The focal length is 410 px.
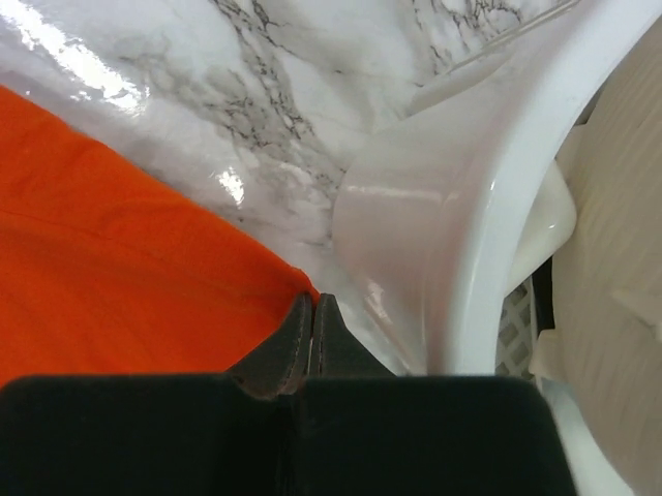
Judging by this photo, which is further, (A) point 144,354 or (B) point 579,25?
(A) point 144,354

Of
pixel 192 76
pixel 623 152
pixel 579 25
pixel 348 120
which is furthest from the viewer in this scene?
pixel 348 120

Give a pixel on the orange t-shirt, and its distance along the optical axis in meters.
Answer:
[114,248], 0.167 meters

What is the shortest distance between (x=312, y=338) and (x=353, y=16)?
0.186 metres

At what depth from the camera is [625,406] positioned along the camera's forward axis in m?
0.132

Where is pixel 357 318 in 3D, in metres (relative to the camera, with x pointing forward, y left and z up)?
(0.254, -0.015, -0.043)

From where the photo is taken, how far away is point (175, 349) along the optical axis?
17.9cm

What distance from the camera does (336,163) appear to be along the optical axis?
0.754 feet

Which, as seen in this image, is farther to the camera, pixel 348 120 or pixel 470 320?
pixel 348 120

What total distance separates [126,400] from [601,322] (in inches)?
5.85

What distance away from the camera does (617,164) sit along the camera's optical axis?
0.132 meters

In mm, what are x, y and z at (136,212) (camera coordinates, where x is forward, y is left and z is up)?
(168, 83, 16)

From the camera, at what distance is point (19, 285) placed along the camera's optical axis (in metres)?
0.165

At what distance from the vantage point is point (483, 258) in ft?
0.245

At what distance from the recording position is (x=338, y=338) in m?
0.100

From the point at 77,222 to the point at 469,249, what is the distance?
15.8 centimetres

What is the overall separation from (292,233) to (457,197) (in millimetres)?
157

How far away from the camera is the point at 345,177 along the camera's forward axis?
218mm
